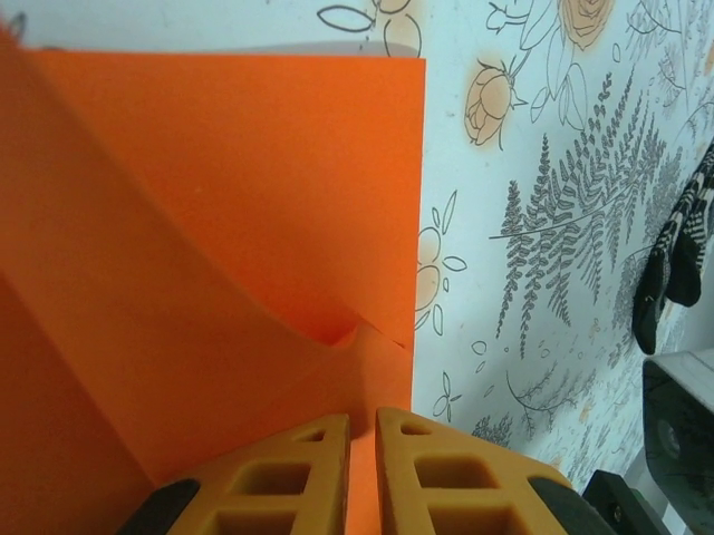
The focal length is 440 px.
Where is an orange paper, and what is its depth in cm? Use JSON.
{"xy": [209, 212], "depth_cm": 6.1}
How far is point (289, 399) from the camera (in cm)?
8.0
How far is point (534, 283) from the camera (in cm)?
14.7
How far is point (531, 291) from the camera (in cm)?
14.7
